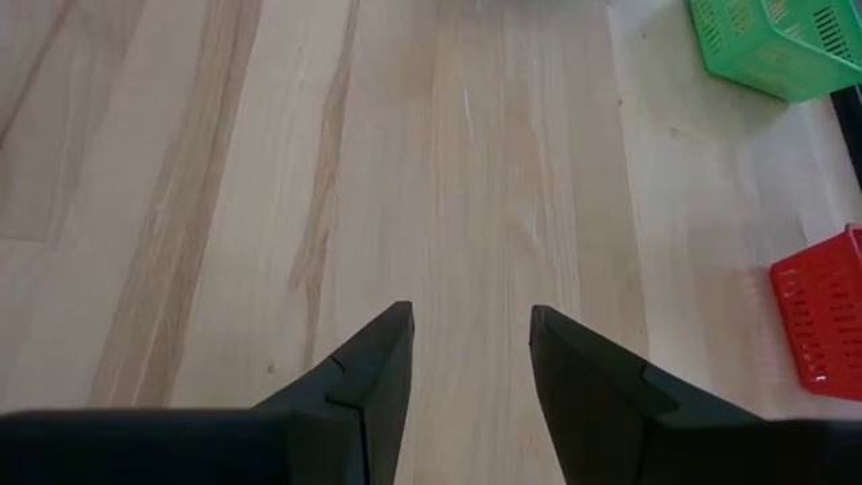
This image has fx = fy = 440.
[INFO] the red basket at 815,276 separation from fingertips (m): 0.294
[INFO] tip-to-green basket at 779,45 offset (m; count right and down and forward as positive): (0.247, -0.081, 0.260)
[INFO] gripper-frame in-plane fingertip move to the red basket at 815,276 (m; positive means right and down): (0.238, 0.063)
